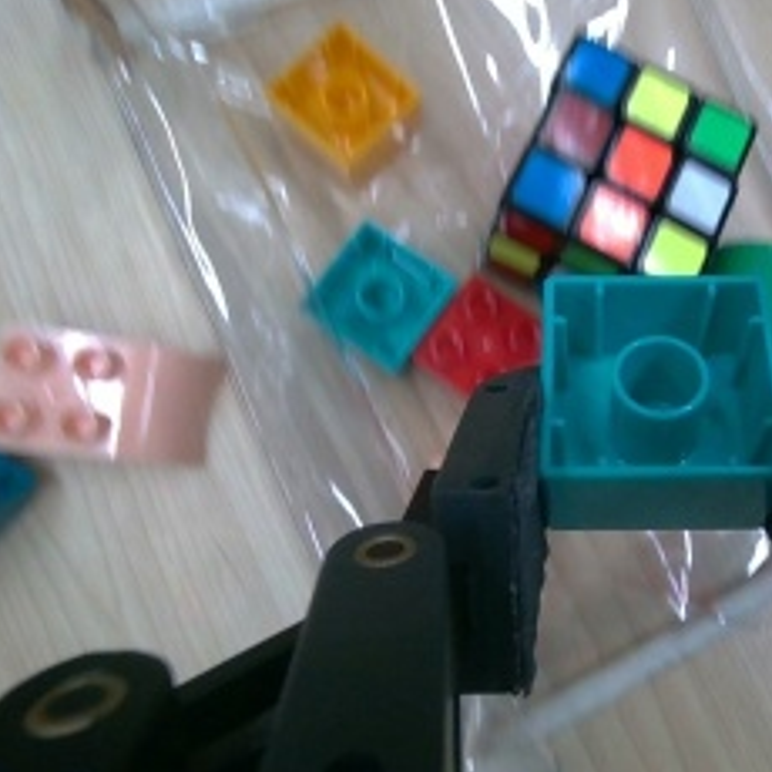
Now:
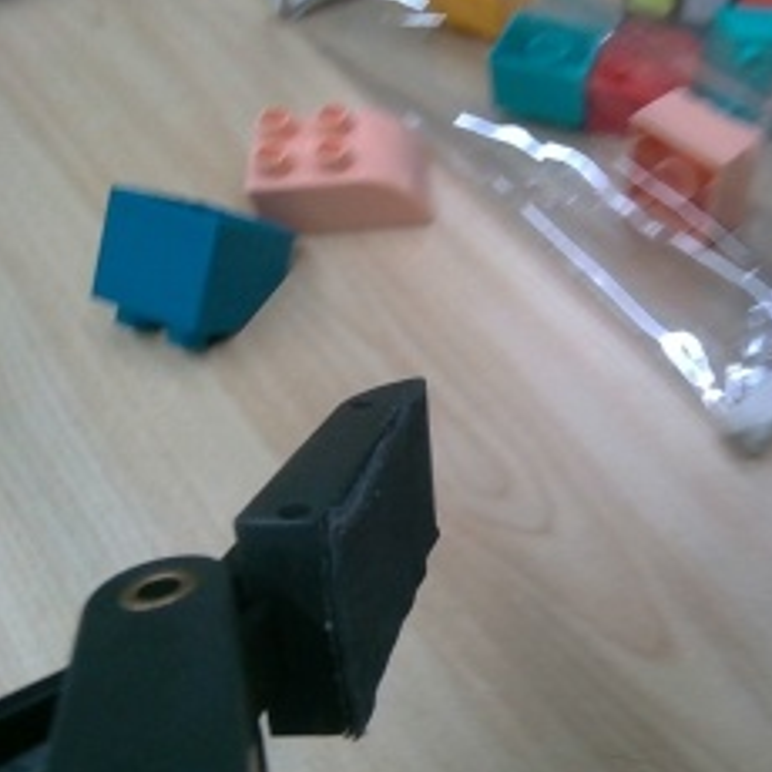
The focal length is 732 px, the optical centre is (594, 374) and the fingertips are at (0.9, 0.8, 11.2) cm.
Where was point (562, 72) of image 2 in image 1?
[391, 331]
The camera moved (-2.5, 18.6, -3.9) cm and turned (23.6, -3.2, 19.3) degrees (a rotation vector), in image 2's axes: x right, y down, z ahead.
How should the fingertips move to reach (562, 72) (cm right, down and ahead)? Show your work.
Match in image 1: (391, 331)
Lens distortion: small
With the camera's turn undone = (391, 331) rotated by (-23.6, 3.2, -19.3) degrees = (470, 707)
Disparity in y = 707 - 72 = 635 px
Pixels from centre = 707 - 374 = 333 px
Depth = (focal length * move down - pixels from centre * move ahead) / disparity = (732 * 18.6 - 333 * (-3.9)) / 635 = (13615.2 - (-1298.7)) / 635 = 14913.9 / 635 = 23.5 cm
Right of the camera = (x - centre x) * depth / focal length = (562 - 594) * 23.5 / 732 = -1.0 cm
Down from the camera = (y - centre y) * depth / focal length = (72 - 374) * 23.5 / 732 = -9.7 cm
From the fingertips = (right, down, depth) - fingertips = (-1.0, -9.7, 23.5) - (0.9, 0.8, 11.2) = (-1.9, -10.5, 12.3) cm
If I closed now, would that point be between the fingertips? no
